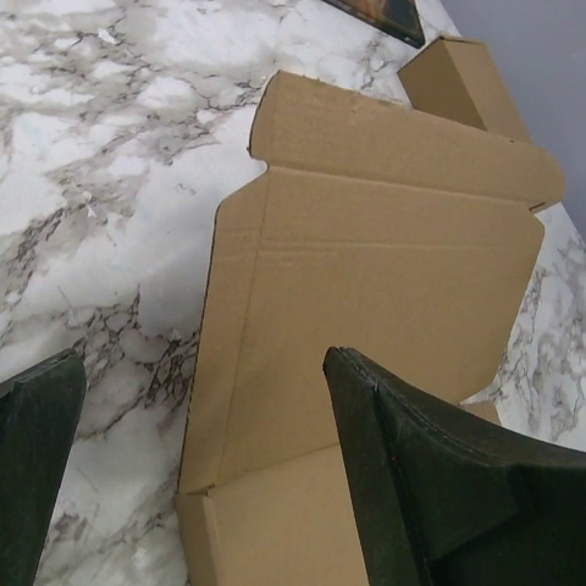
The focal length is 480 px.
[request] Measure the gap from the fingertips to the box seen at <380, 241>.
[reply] Close to 101 millimeters.
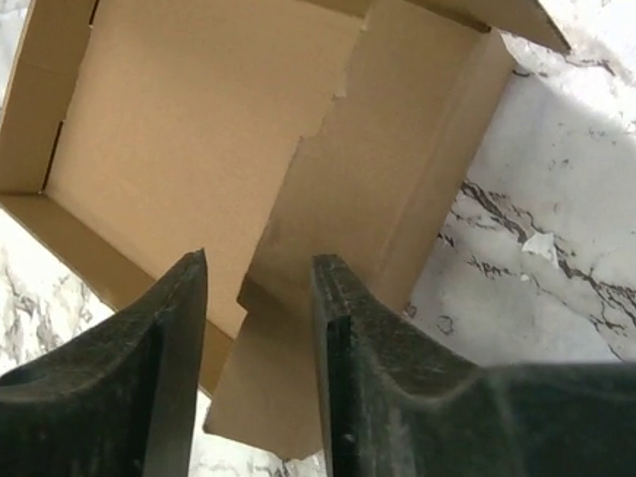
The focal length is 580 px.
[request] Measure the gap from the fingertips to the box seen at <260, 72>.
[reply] Close to 97 millimeters.
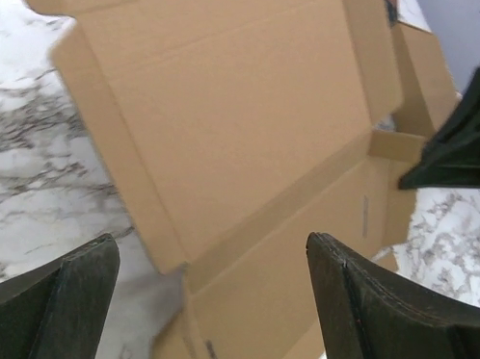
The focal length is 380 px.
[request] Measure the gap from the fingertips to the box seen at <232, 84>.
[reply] Close to 111 millimeters.
